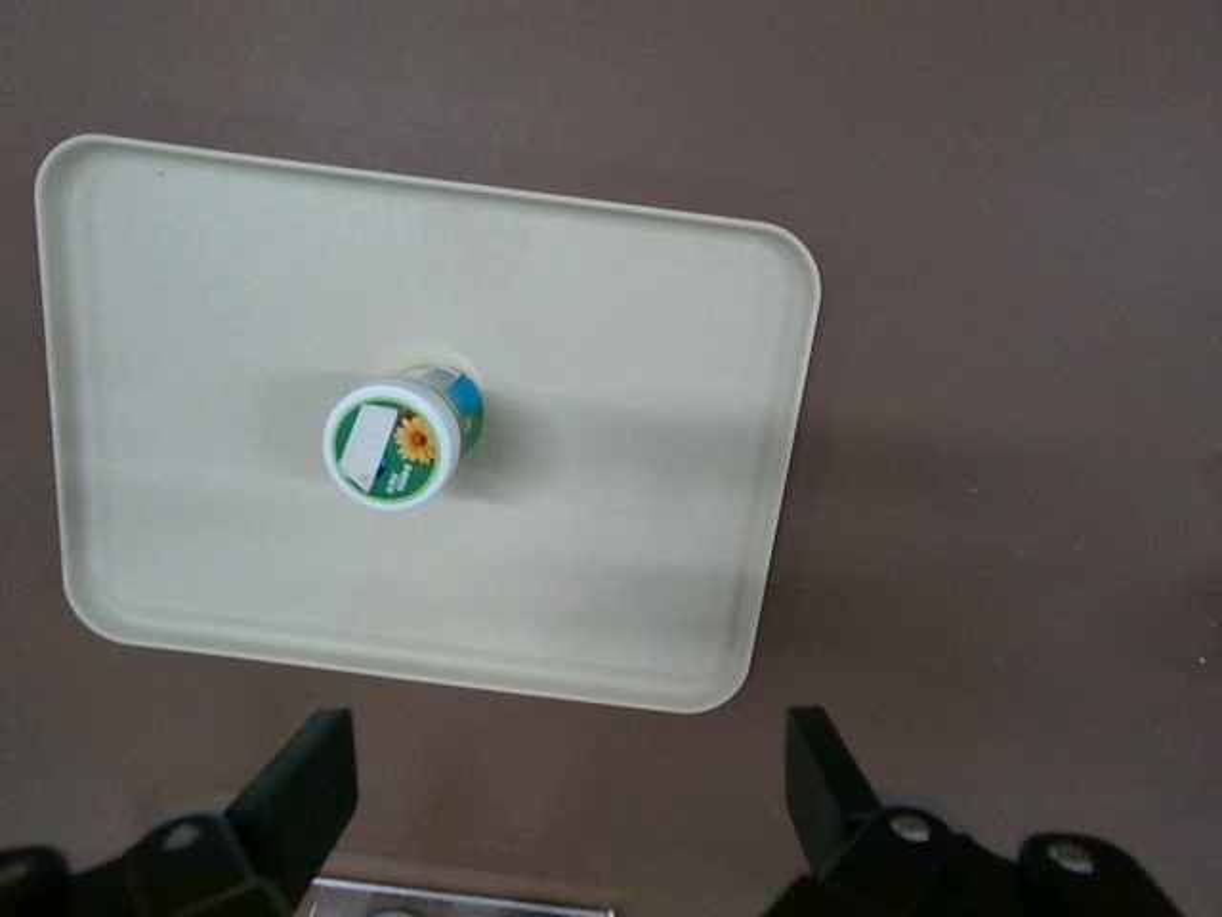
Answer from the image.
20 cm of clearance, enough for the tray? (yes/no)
no
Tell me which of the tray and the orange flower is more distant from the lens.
the tray
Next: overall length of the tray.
roughly 38.9 cm
